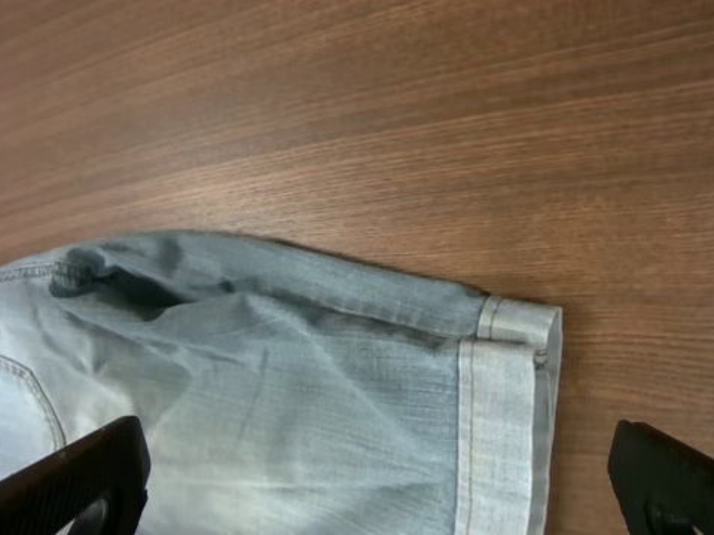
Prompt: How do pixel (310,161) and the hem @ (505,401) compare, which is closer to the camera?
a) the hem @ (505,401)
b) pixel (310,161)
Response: a

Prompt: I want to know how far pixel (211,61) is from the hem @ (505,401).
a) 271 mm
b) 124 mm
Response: a

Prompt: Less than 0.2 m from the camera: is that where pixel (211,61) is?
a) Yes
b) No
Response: b

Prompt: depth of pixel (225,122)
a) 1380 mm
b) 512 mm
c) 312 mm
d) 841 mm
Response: c

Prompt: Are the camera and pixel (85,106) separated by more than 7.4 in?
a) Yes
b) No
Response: a

